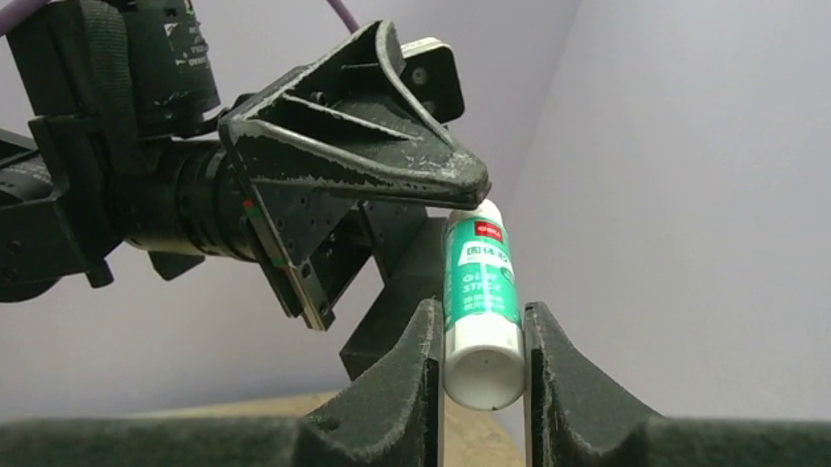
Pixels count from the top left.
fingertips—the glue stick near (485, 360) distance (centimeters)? Approx. 3.6 cm
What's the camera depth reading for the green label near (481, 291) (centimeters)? Approx. 13.5 cm
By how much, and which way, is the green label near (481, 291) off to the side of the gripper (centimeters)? 0.1 cm to the left
